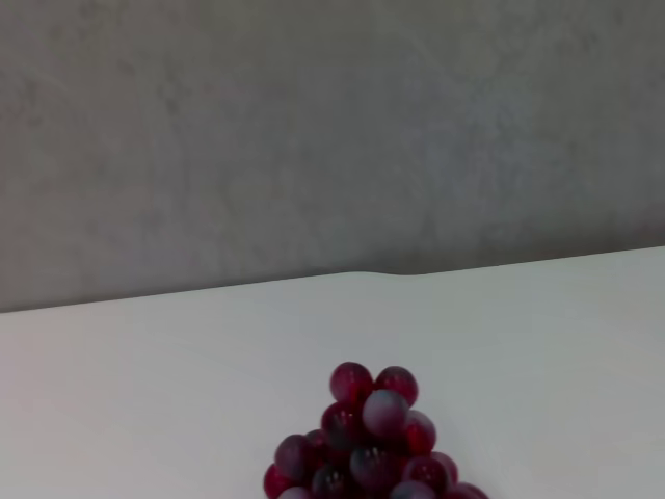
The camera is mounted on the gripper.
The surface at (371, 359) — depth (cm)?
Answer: ~36.7 centimeters
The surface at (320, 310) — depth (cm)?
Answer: ~42.9 centimeters
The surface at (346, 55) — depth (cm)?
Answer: ~42.6 centimeters
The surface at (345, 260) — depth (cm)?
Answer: ~49.3 centimeters
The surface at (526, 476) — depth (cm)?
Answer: ~27.2 centimeters
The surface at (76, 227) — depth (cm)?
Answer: ~46.5 centimeters
